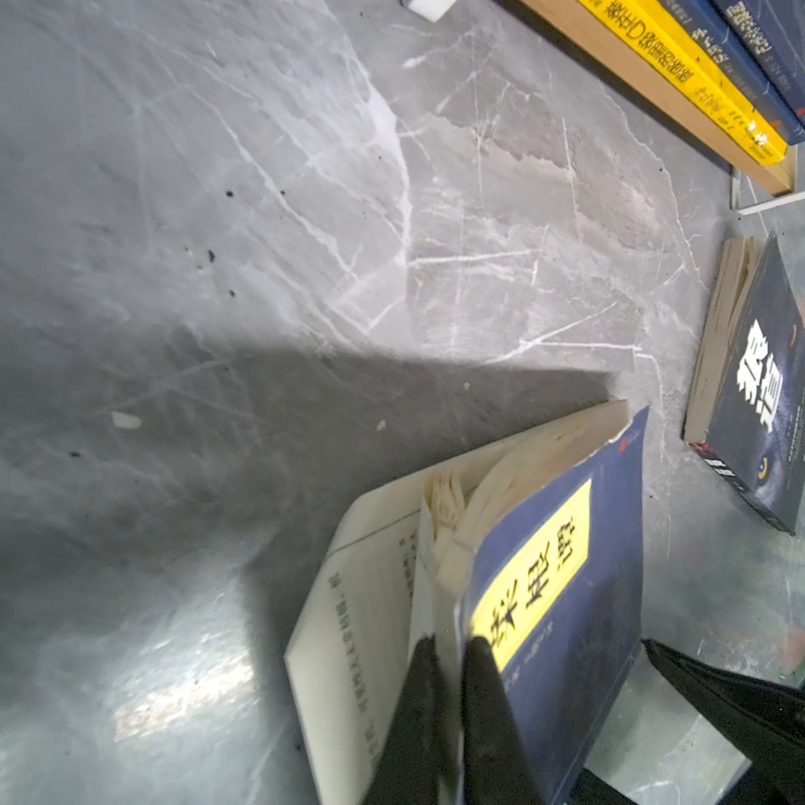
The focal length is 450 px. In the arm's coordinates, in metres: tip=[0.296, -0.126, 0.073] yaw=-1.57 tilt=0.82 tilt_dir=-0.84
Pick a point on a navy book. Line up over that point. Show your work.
Navy book: at (557, 592)
Spot straight below the gripper: (344, 584)
Gap right in the picture ≈ 0.052 m
Gap up in the picture ≈ -0.003 m
Picture right, in the arm's axes = (cos(yaw), sin(yaw)) = (cos(-1.57), sin(-1.57)) = (0.001, -1.000)
Picture up, in the arm's axes = (-sin(yaw), cos(yaw)) = (1.000, 0.001)
Move = gap right × picture right + gap up × picture up = 0.052 × (0.001, -1.000) + (-0.003) × (1.000, 0.001) = (-0.003, -0.052) m
Goal = tip + move = (0.296, -0.126) + (-0.003, -0.052) = (0.293, -0.178) m
Distance to move = √((-0.003)² + (-0.052)²) = 0.052 m
Lined up already (within 0.02 m)? 0.052 ≥ 0.02, so no
